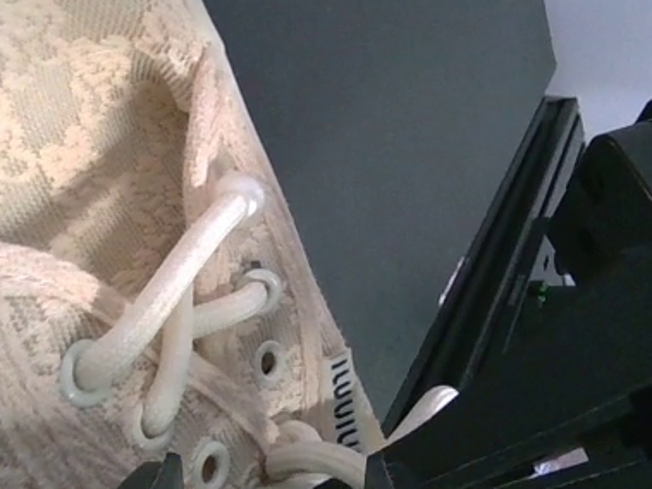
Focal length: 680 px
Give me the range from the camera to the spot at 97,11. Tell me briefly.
Roughly 10.1 cm from the viewpoint.
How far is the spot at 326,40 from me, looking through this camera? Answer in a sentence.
That's 25.1 cm.
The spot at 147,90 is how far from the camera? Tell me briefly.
About 12.1 cm.
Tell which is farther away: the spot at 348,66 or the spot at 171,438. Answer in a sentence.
That's the spot at 348,66.
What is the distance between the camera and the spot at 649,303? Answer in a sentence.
I'd estimate 10.2 cm.
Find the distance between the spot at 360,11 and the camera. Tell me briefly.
About 27.9 cm from the camera.
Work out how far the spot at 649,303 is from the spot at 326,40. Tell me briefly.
Approximately 17.7 cm.
